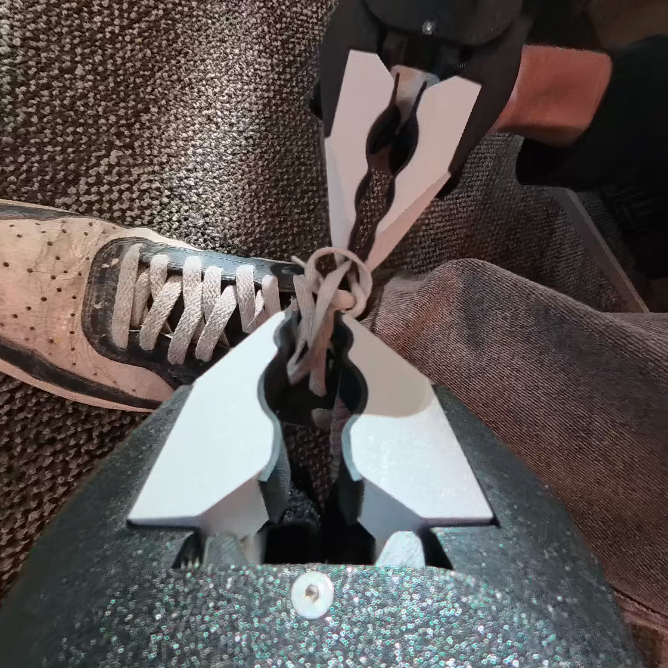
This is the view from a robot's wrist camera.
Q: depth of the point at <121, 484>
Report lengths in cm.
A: Approximately 6.6 cm.
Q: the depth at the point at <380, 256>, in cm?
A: Depth: 18.0 cm.
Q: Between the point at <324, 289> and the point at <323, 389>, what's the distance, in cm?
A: About 4.6 cm apart.
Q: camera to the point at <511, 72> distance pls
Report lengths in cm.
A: Roughly 17.0 cm from the viewpoint.
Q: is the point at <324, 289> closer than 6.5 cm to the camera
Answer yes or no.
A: No
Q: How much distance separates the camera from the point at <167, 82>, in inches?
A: It's about 10.6 in away.
